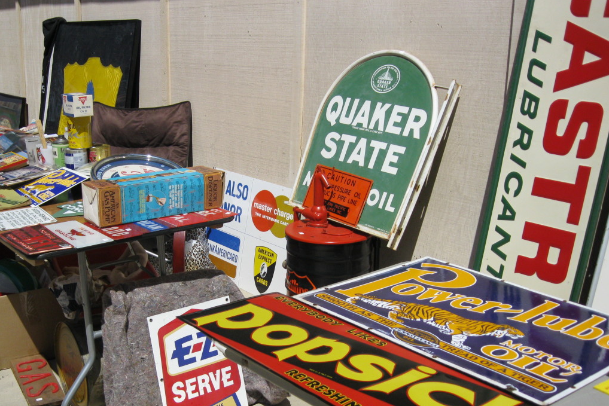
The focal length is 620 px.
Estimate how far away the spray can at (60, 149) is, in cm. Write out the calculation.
Opposite edges: (59, 135), (63, 166)
Physical size ≈ 18.8 cm
Size in the image = √((63 − 59)² + (166 − 135)²) = 31 px
Depth = focal length × physical size / size in the image = 620 × 18.8 / 31 = 376.0 cm
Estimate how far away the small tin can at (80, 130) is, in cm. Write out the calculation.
Opposite edges: (79, 117), (79, 148)
Physical size ≈ 19.2 cm
Size in the image = 148 − 117 = 31 px
Depth = focal length × physical size / size in the image = 620 × 19.2 / 31 = 384.0 cm
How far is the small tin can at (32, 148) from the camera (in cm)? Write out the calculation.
Opposite edges: (32, 135), (36, 164)
Physical size ≈ 18.0 cm
Size in the image = √((36 − 32)² + (164 − 135)²) = 29 px
Depth = focal length × physical size / size in the image = 620 × 18.0 / 29 = 384.8 cm
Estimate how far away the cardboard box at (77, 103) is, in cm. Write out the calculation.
Opposite edges: (62, 105), (92, 105)
Physical size ≈ 19.2 cm
Size in the image = 92 − 62 = 30 px
Depth = focal length × physical size / size in the image = 620 × 19.2 / 30 = 396.8 cm
